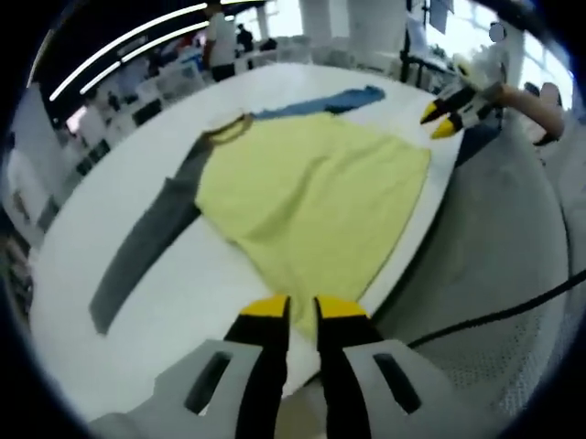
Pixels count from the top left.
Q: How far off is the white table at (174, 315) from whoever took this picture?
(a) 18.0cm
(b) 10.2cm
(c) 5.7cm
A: a
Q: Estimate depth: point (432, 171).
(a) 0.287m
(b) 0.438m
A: a
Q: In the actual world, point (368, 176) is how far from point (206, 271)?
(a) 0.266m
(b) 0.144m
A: a
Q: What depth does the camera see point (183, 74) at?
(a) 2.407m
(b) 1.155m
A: b
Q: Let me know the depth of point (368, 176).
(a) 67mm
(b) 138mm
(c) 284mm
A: c
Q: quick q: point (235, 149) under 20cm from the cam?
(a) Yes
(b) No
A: b
